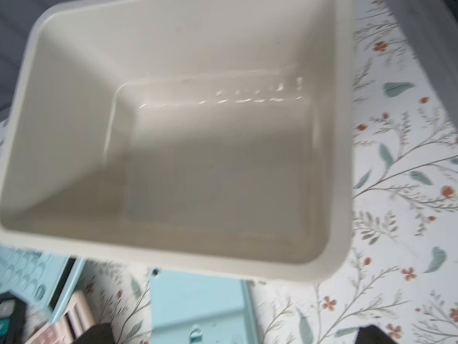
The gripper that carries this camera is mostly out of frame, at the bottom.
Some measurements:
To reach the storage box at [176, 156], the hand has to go left.
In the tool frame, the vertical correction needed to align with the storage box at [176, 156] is 1.1 inches down.
